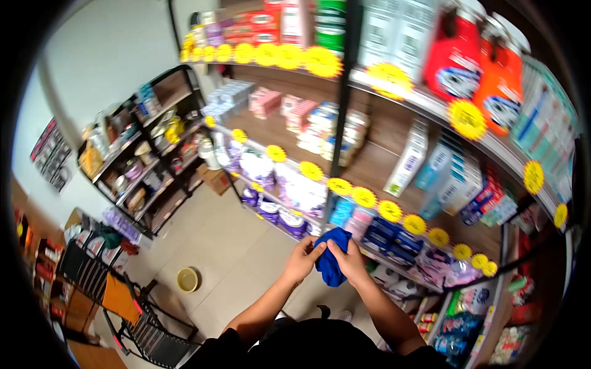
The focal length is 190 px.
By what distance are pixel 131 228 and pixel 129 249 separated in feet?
2.05

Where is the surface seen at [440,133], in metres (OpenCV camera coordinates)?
(0.499, -0.171, 0.520)

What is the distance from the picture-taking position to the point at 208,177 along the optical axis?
1867mm

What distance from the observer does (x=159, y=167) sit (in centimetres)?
148.9

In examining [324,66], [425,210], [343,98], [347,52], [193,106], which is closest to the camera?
[347,52]

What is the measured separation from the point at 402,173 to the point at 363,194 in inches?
6.28

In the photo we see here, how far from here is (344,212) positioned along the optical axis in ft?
3.16

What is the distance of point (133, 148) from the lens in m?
1.16

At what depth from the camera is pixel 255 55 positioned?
0.47 metres

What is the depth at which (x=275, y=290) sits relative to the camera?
0.38 m

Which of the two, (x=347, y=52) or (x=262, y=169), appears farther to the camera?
(x=262, y=169)

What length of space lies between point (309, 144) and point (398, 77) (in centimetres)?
47.9

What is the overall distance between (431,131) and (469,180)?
219 mm

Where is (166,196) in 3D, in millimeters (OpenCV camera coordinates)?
(-1481, 164, 1709)

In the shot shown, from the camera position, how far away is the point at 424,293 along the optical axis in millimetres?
993

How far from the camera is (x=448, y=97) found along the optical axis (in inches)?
10.13

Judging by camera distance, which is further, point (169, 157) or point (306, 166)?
point (169, 157)

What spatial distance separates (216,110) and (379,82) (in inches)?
35.75

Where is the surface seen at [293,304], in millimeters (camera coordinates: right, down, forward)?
(-56, 1008, 1302)

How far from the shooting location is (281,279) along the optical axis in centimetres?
39.7

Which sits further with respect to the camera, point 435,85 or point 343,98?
point 343,98

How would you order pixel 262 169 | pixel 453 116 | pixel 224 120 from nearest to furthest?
pixel 453 116
pixel 224 120
pixel 262 169

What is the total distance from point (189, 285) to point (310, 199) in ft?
4.71
